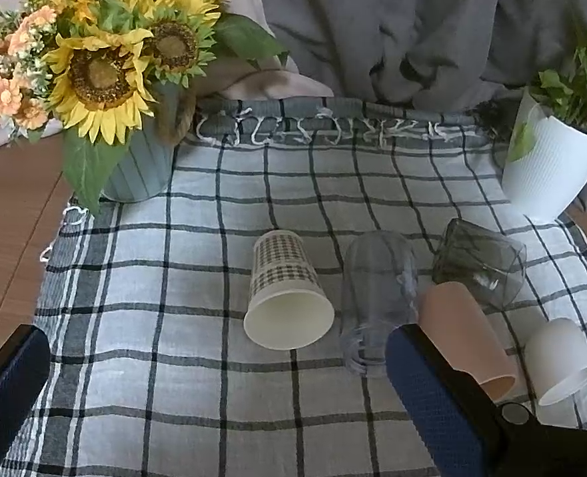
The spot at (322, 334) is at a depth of 34.5 centimeters.
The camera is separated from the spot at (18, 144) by 52.9 centimeters.
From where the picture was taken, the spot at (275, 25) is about 54.7 centimeters away.
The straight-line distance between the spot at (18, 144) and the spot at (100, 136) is 35.9 centimeters.
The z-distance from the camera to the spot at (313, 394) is 32.9 centimeters.
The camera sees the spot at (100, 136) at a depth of 30.3 centimeters.
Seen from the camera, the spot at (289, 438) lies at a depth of 30.1 centimeters.
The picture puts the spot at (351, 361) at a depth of 33.5 centimeters.
